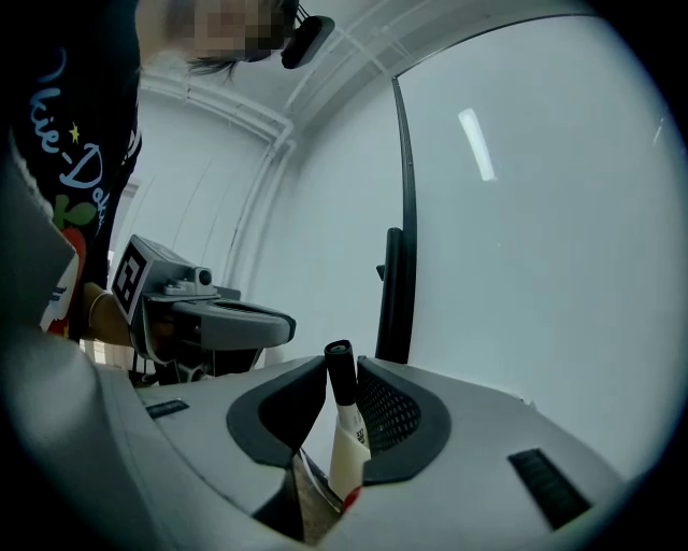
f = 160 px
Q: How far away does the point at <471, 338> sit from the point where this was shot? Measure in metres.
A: around 0.124m
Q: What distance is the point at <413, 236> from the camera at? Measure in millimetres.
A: around 195mm
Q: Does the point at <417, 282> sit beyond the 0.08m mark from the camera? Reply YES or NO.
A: YES
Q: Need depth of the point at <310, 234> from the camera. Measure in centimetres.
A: around 107.8cm
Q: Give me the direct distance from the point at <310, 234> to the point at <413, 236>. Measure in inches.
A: around 38.1in
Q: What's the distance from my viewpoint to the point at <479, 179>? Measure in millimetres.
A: around 137mm
